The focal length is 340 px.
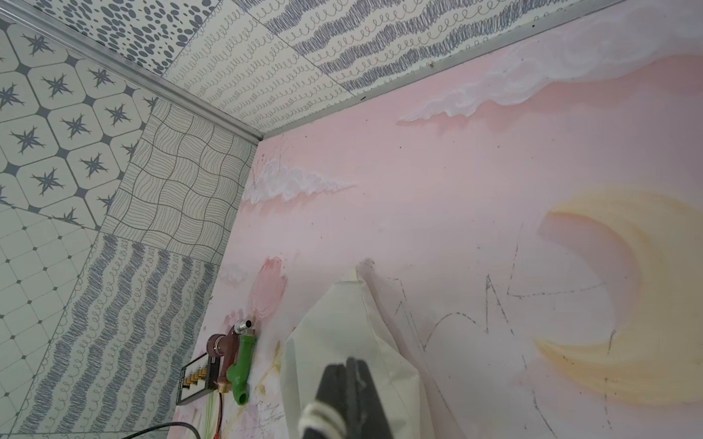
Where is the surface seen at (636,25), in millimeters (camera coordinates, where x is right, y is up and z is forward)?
(268, 171, 311)

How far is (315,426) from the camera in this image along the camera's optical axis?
73 millimetres

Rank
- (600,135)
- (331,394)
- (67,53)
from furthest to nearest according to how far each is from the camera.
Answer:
1. (67,53)
2. (600,135)
3. (331,394)

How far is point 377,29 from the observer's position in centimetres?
47.3

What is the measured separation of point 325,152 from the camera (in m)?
0.638

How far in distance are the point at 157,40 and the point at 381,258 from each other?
580 mm

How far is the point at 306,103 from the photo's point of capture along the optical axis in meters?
0.723

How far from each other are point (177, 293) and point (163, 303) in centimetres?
3.3

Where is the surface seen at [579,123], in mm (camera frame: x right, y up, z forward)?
(218, 87, 325)

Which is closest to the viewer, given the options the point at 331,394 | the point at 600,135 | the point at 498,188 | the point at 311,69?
the point at 331,394

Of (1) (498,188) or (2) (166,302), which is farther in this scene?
(2) (166,302)

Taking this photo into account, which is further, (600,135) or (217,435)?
(217,435)

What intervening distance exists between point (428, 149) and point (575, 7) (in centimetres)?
21.6

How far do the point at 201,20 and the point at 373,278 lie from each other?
483 millimetres

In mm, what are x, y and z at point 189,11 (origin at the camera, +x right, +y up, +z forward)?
(-268, 320, 523)

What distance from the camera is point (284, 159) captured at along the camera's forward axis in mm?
754

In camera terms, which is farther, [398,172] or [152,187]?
[152,187]

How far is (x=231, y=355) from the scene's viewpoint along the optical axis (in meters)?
0.628

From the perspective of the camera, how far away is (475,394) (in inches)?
12.89

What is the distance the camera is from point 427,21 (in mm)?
442

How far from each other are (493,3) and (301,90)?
39.6 cm

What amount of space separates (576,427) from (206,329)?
707 millimetres

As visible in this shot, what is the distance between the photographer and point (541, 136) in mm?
348
